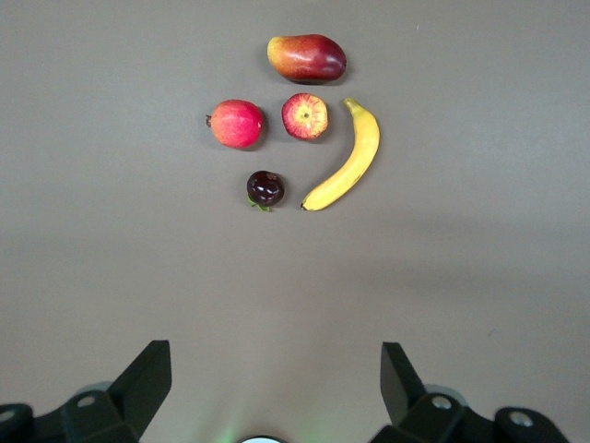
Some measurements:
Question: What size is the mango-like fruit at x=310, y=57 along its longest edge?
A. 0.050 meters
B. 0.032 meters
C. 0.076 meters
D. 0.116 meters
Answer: D. 0.116 meters

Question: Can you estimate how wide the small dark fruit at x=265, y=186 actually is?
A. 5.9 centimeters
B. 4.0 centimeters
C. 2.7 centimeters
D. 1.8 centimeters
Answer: A. 5.9 centimeters

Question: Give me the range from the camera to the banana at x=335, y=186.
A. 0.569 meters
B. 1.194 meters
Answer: A. 0.569 meters

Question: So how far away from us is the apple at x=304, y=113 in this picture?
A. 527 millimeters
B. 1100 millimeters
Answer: A. 527 millimeters

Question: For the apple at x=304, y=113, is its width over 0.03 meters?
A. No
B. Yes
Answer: B. Yes

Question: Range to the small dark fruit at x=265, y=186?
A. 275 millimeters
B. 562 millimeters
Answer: B. 562 millimeters

